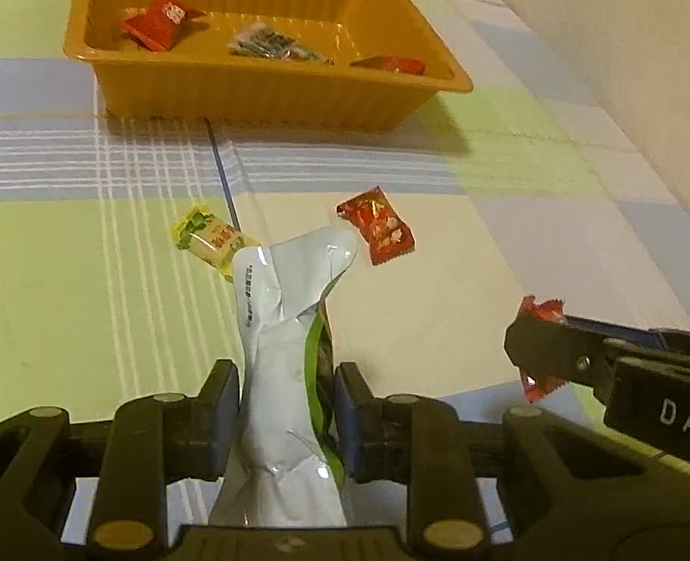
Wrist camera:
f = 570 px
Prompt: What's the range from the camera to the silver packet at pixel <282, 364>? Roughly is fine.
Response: 14 centimeters.

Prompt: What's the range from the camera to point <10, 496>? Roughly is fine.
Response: 6 centimeters.

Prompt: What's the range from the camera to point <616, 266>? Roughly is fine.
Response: 41 centimeters.

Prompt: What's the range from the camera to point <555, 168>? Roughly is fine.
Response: 47 centimeters.

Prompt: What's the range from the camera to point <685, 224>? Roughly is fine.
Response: 50 centimeters.

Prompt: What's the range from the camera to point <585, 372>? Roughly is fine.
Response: 18 centimeters.

